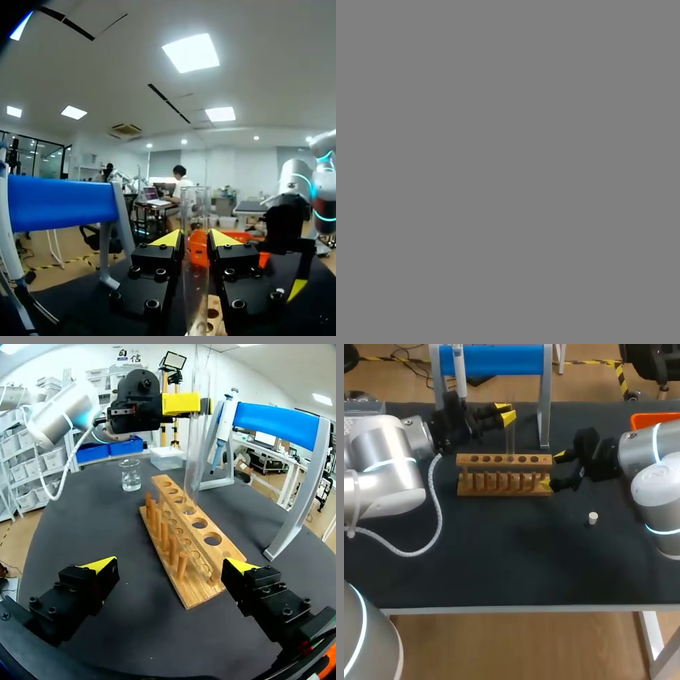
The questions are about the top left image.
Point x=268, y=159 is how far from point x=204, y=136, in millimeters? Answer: Point x=204, y=136 and point x=268, y=159 sit about 2437 mm from each other.
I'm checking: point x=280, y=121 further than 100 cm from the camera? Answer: yes
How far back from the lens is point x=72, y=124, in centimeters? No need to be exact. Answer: The z-distance from the camera to point x=72, y=124 is 361 cm.
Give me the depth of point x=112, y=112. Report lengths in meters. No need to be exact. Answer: Point x=112, y=112 appears at a camera distance of 3.21 m.
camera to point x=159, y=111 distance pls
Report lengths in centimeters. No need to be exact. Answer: The camera sees point x=159, y=111 at a depth of 317 cm.
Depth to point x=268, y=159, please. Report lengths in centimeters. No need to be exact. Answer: The distance from the camera to point x=268, y=159 is 432 cm.
